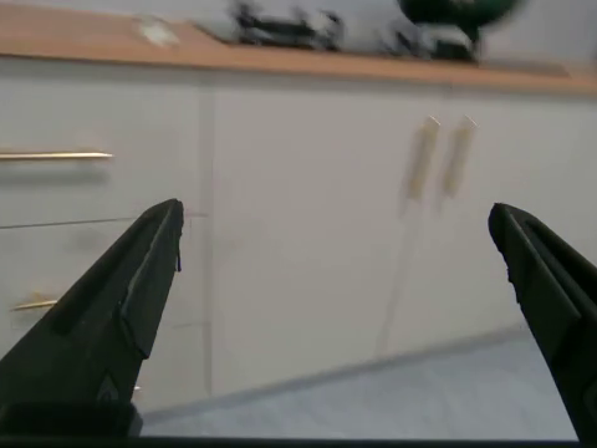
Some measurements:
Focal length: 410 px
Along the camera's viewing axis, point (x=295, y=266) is 33.3 in out.
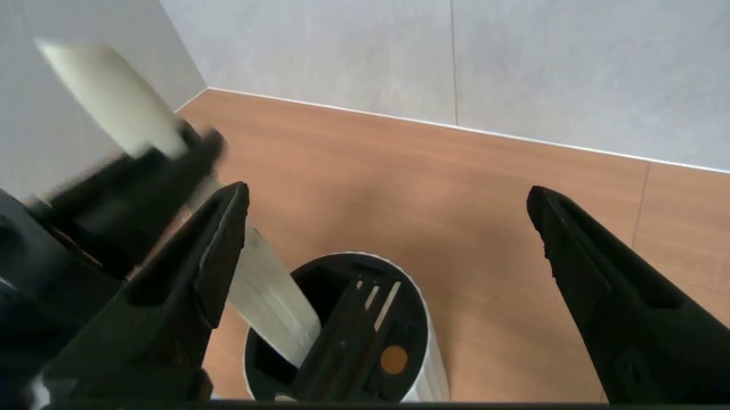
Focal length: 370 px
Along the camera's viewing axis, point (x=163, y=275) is 3.2 in out.
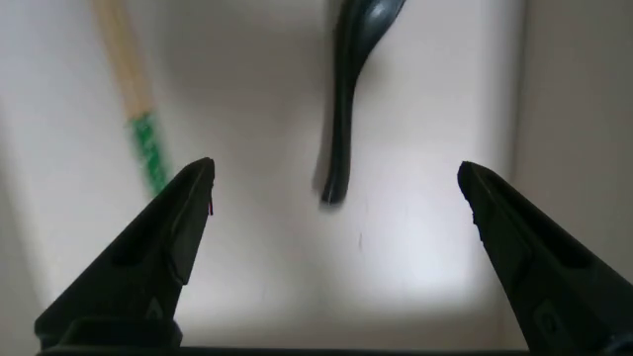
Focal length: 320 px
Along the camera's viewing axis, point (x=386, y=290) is 9.7 in out.
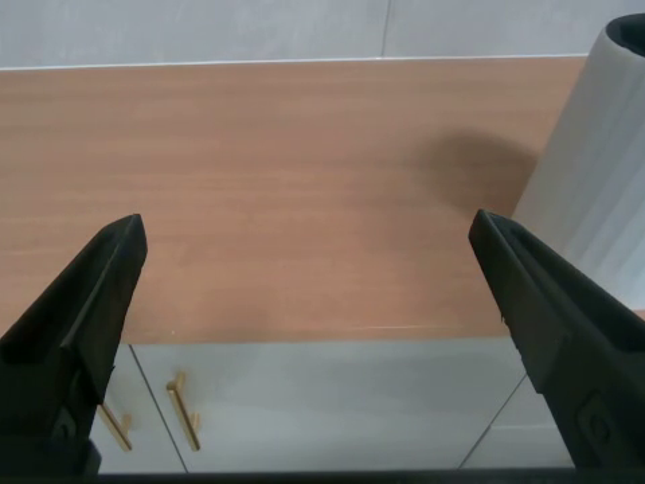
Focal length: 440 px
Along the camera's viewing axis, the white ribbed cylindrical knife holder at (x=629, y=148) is 13.1 in out.
